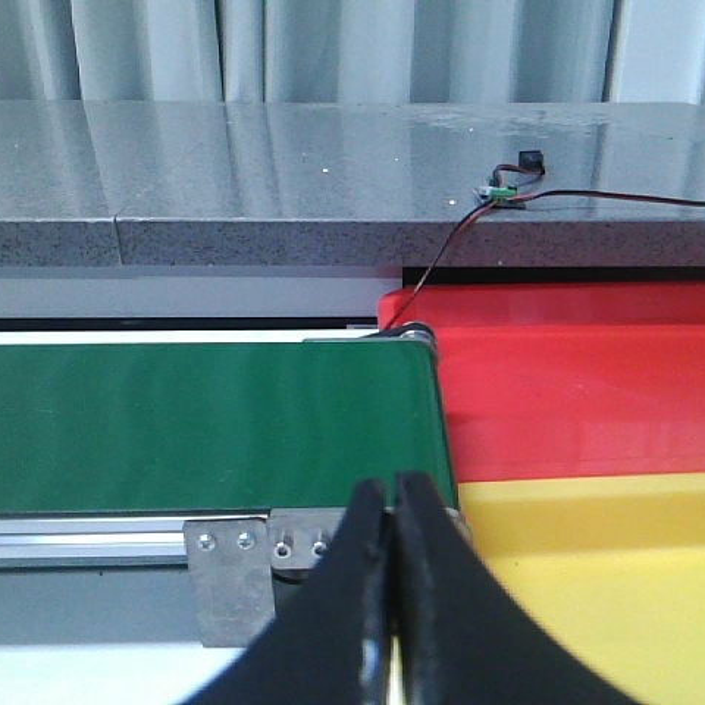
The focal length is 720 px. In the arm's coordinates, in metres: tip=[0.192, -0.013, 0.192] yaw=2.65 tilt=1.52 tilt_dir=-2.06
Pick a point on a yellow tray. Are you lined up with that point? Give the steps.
Yellow tray: at (702, 588)
Spot straight below the gripper: below the picture
Offset right in the picture ≈ 0.140 m
Offset up in the picture ≈ 0.173 m
Picture right, in the arm's axes = (cos(yaw), sin(yaw)) = (cos(2.65), sin(2.65)) = (-0.882, 0.472)
Picture up, in the arm's axes = (-sin(yaw), cos(yaw)) = (-0.472, -0.882)
Move = offset right · picture right + offset up · picture up = 0.140 · (-0.882, 0.472) + 0.173 · (-0.472, -0.882) = (-0.205, -0.087) m
New position = tip + move = (0.192, -0.013) + (-0.205, -0.087) = (-0.013, -0.100) m
Length of the move = √((-0.205)² + (-0.087)²) = 0.223 m
Lined up (within 0.02 m)? 0.223 ≥ 0.02, so no
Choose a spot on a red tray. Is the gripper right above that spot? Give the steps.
Red tray: at (585, 378)
Spot straight below the gripper: below the picture
Offset right in the picture ≈ 0.136 m
Offset up in the picture ≈ 0.376 m
Picture right, in the arm's axes = (cos(yaw), sin(yaw)) = (cos(2.65), sin(2.65)) = (-0.882, 0.472)
Picture up, in the arm's axes = (-sin(yaw), cos(yaw)) = (-0.472, -0.882)
Move = offset right · picture right + offset up · picture up = 0.136 · (-0.882, 0.472) + 0.376 · (-0.472, -0.882) = (-0.297, -0.267) m
New position = tip + move = (0.192, -0.013) + (-0.297, -0.267) = (-0.105, -0.280) m
Length of the move = √((-0.297)² + (-0.267)²) = 0.399 m
Lined up (within 0.02 m)? 0.399 ≥ 0.02, so no
